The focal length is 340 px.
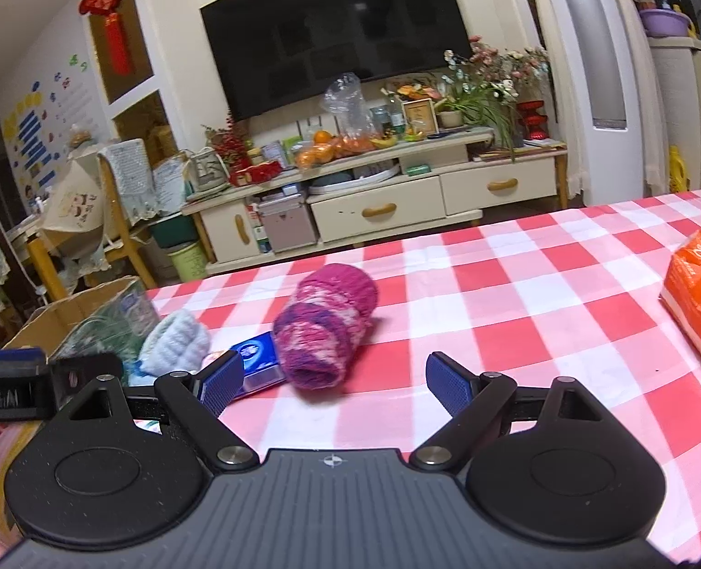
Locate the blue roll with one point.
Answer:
(177, 341)

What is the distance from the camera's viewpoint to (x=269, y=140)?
1493 mm

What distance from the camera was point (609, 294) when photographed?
246 mm

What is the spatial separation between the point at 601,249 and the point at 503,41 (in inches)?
57.36

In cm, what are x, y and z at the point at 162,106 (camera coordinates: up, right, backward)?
(93.8, -98.3, -141.4)

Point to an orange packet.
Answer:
(695, 285)

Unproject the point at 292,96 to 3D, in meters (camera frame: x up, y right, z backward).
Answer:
(0.843, -0.257, -1.349)

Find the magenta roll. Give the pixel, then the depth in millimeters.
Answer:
[328,322], 244 millimeters

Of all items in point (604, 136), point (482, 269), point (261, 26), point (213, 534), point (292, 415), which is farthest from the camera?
point (261, 26)

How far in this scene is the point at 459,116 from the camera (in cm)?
126.2

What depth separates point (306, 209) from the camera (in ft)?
4.42

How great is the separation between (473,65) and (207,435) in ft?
5.27

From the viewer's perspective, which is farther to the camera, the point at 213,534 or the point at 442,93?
the point at 442,93

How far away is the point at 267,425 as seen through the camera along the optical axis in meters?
0.23

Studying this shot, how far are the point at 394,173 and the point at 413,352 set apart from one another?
1.17m

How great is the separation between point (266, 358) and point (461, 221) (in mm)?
1227

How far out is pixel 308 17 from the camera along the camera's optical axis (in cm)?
115.1

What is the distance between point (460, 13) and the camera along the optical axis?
3.561 feet

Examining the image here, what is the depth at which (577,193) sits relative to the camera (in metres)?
1.20

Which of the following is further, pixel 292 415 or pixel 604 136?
pixel 604 136
